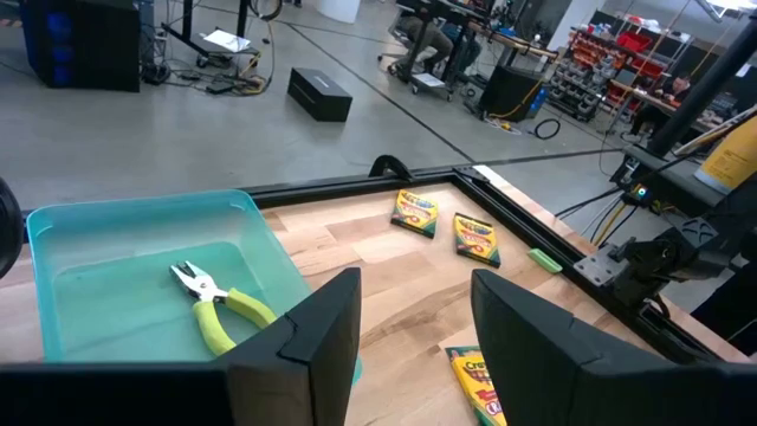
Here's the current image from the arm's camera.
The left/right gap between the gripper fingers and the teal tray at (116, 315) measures 24.3 centimetres to the left.
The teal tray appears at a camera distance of 33.2 centimetres.
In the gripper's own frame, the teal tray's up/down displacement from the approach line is 13.9 centimetres down.
